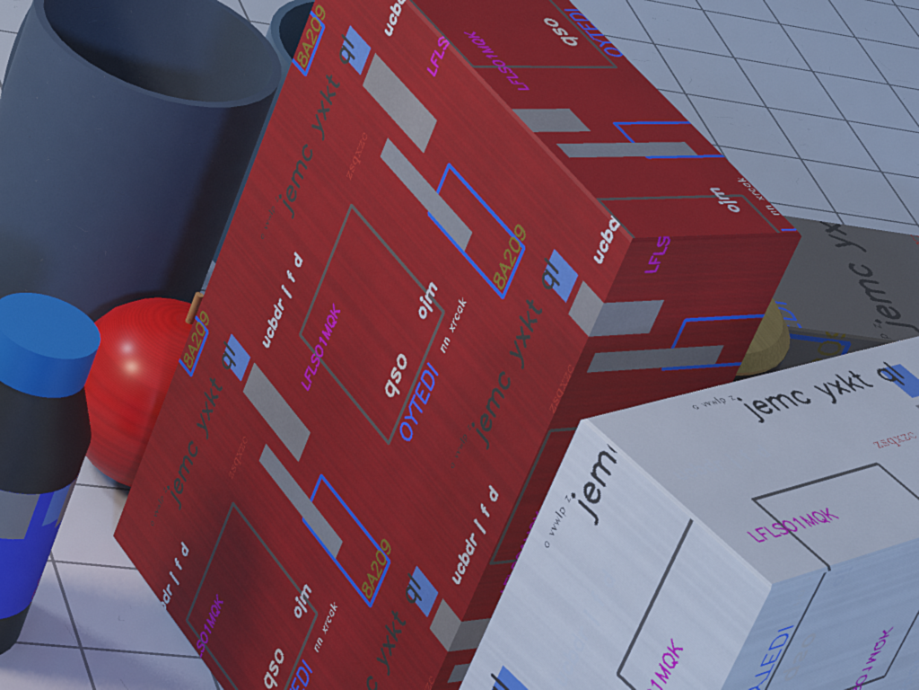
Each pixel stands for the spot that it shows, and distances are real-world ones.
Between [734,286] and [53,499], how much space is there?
0.658ft

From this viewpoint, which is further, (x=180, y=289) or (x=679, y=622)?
(x=180, y=289)

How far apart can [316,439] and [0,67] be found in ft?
1.14

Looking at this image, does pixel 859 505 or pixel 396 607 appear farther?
pixel 396 607

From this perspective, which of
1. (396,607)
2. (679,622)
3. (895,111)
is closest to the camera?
(679,622)

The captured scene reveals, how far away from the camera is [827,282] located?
3.969 feet

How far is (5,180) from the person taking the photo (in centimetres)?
109.2

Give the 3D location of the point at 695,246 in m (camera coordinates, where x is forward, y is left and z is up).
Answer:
(0.888, -0.059, 0.025)

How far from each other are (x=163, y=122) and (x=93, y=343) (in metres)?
0.12

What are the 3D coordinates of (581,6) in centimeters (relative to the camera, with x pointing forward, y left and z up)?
(149.7, -5.1, 14.2)

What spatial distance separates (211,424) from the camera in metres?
1.02

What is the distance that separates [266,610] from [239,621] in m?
0.01

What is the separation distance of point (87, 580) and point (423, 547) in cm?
14.1

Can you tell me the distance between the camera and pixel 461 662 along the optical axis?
37.21 inches

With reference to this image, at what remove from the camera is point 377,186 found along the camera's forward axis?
954mm

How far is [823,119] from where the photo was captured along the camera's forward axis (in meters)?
1.49

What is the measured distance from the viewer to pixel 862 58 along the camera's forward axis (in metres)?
1.55

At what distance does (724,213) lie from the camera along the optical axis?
0.90m

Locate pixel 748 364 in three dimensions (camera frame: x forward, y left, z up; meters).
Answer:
(1.063, -0.086, -0.006)

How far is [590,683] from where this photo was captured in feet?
2.66

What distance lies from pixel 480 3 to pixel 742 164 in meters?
0.48

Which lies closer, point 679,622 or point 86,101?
point 679,622

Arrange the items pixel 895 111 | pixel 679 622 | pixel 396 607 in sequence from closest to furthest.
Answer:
pixel 679 622
pixel 396 607
pixel 895 111
